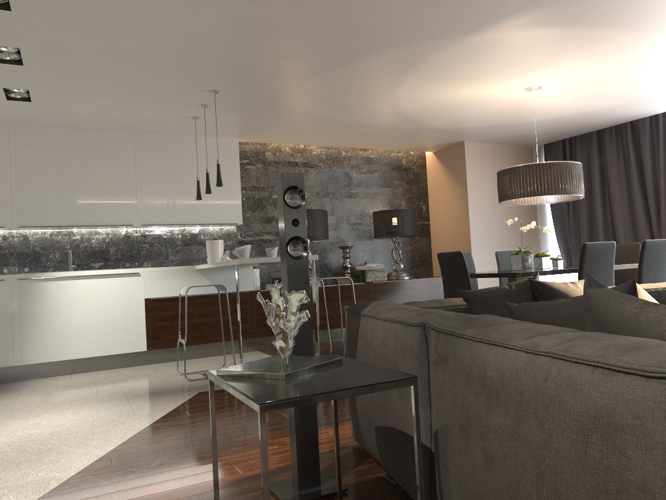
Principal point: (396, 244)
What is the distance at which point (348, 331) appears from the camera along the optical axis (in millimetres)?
2766

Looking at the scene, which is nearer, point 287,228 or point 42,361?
point 287,228

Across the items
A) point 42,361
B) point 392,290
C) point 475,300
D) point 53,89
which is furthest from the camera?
point 392,290

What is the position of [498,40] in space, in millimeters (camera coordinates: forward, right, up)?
(4251, 764, 1516)

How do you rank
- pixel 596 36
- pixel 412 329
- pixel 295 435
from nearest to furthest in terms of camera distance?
pixel 412 329
pixel 295 435
pixel 596 36

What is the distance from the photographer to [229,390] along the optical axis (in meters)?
1.64

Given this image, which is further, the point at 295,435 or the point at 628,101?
the point at 628,101

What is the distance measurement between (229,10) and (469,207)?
4.72 m

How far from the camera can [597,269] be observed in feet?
14.7

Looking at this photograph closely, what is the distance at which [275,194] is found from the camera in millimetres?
7377

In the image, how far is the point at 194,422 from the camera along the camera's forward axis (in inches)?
136

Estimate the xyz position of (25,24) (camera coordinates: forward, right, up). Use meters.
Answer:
(3.55, -2.30, 1.36)

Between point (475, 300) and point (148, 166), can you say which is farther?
point (148, 166)

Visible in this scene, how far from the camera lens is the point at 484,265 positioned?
7778 millimetres

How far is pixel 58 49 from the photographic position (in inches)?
156

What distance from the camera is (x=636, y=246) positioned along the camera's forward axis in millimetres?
5873

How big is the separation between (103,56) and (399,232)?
4221 millimetres

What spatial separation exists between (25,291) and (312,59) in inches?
139

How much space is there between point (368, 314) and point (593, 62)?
3482mm

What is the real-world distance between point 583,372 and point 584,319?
49cm

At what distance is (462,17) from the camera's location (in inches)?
151

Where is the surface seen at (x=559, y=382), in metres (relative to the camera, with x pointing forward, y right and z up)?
(1.19, 0.34, -0.29)

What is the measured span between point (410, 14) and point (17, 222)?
178 inches
